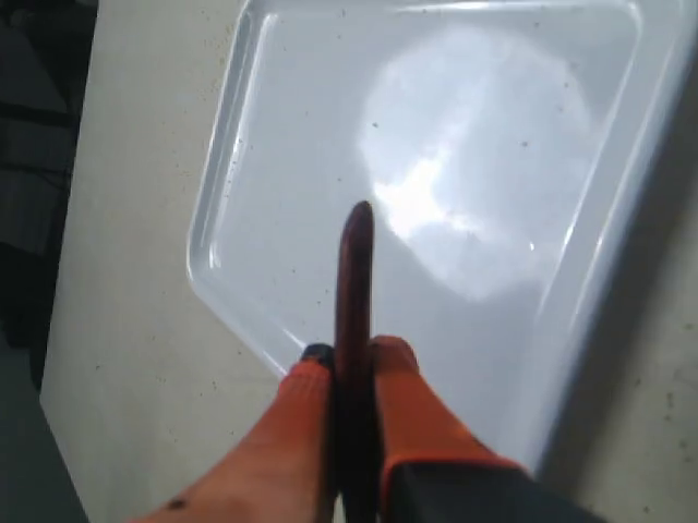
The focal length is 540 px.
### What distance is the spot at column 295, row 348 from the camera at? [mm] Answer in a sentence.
From the viewpoint of this photo, the spot at column 295, row 348 is 258 mm away.

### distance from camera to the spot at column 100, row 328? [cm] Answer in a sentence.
Seen from the camera, the spot at column 100, row 328 lies at a depth of 50.7 cm.

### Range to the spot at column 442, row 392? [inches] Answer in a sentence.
From the lens, the spot at column 442, row 392 is about 7.4 in away.

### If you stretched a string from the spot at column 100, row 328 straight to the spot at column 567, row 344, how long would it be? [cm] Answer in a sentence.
From the spot at column 100, row 328 to the spot at column 567, row 344 it is 46.6 cm.

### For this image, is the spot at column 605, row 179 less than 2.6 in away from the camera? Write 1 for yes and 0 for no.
0

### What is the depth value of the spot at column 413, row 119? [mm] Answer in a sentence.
The z-distance from the camera to the spot at column 413, row 119 is 212 mm.

